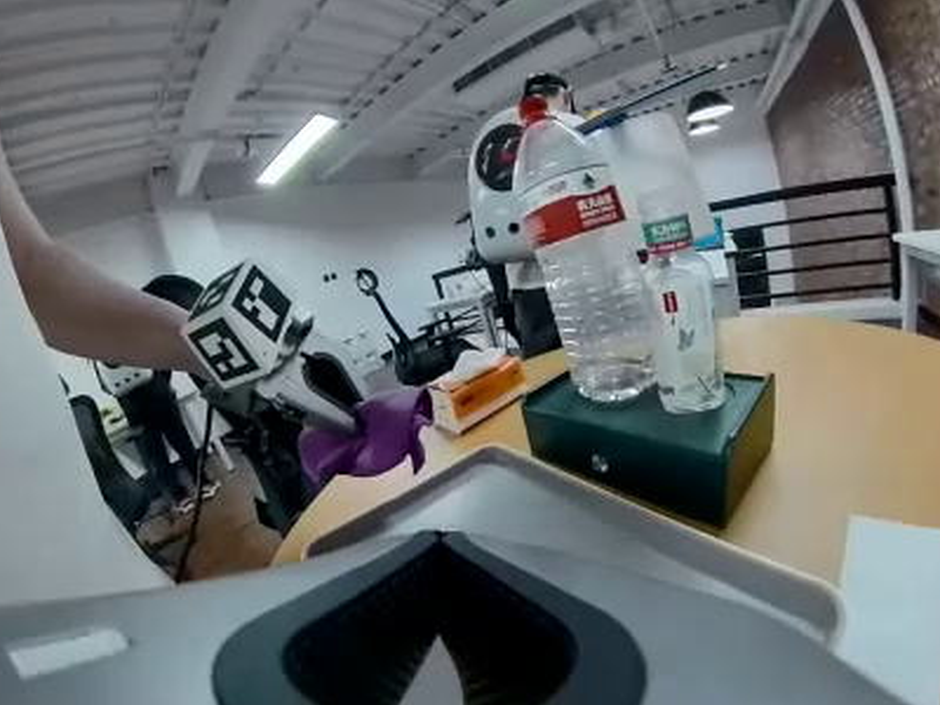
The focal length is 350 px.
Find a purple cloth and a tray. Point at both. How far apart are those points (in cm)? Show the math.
Purple cloth: pixel (391, 421), depth ≈ 33.3 cm
Tray: pixel (506, 497), depth ≈ 35.8 cm
Difference across the image ≈ 14.5 cm
Depth difference = 35.8 - 33.3 = 2.5 cm
Distance = √(difference across the image² + depth difference²) = √(14.5² + 2.5²) = 14.7 cm
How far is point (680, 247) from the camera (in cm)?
25.7
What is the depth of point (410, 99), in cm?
291.9
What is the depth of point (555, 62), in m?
2.864
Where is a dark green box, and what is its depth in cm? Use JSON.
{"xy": [694, 468], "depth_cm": 24.0}
